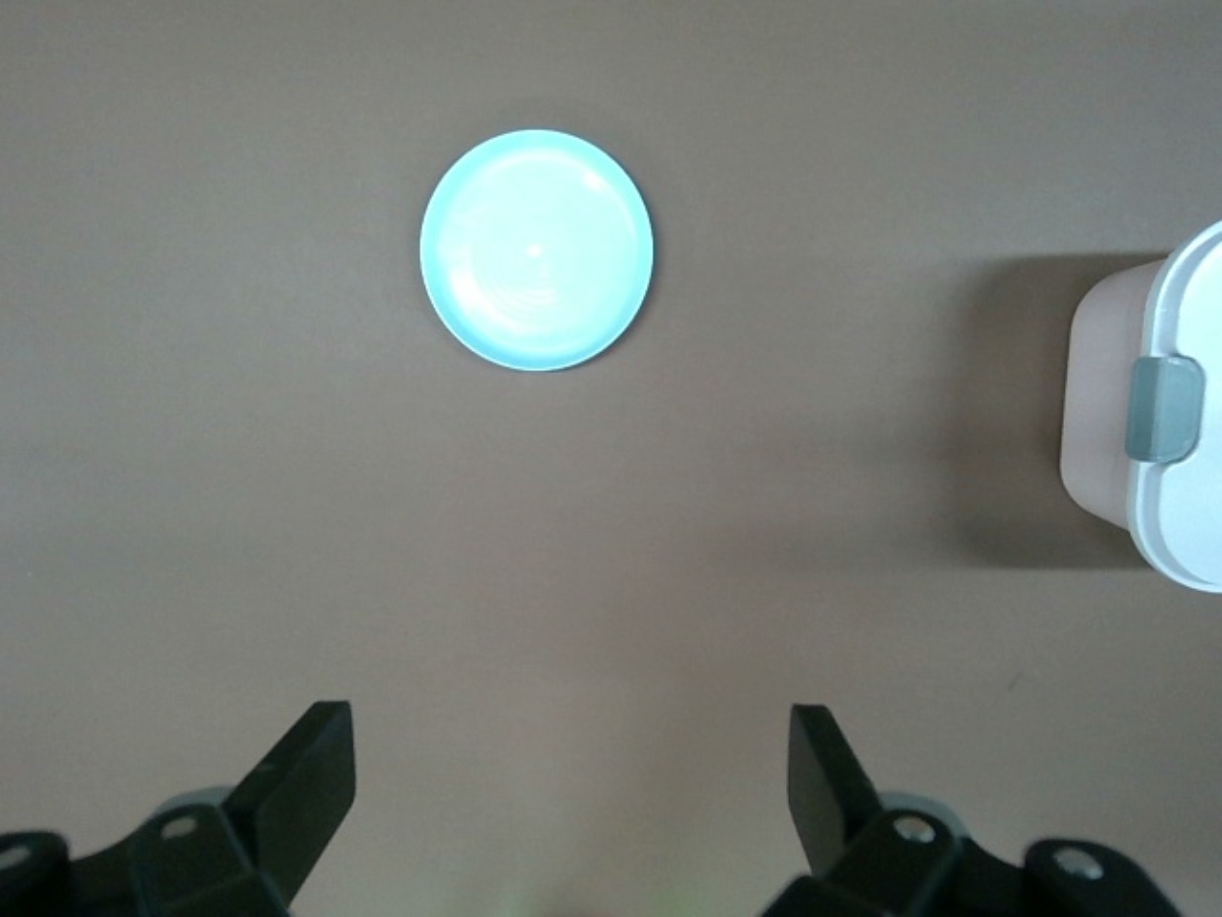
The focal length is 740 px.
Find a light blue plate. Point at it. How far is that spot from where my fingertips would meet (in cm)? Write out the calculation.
Where the fingertips would meet: pixel (570, 746), depth ≈ 16.4 cm
Light blue plate: pixel (537, 237), depth ≈ 58.8 cm
Ahead = object depth − fingertip depth = 58.8 − 16.4 = 42.4 cm
Right of the fingertips ≈ -5.3 cm
Down from the fingertips ≈ -24.4 cm
Straight-line distance = √(ahead² + right² + down²) = √(42.4² + (-5.3)² + (-24.4)²) = 49.2 cm
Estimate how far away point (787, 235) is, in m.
0.59
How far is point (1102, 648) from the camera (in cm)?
63.6
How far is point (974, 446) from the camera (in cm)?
61.2
